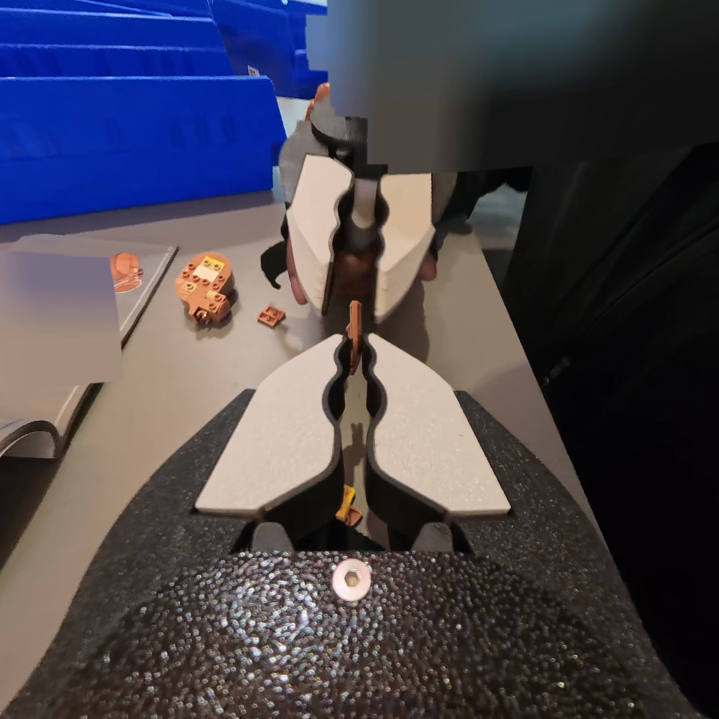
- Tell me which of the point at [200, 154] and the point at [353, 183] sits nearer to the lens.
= point at [353, 183]
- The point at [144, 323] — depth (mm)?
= 235
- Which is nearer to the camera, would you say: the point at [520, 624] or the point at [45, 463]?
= point at [520, 624]
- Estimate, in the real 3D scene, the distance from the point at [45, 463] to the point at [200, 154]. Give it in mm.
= 288
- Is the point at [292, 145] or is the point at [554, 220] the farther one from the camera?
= point at [554, 220]
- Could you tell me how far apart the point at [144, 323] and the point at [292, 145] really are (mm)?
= 165
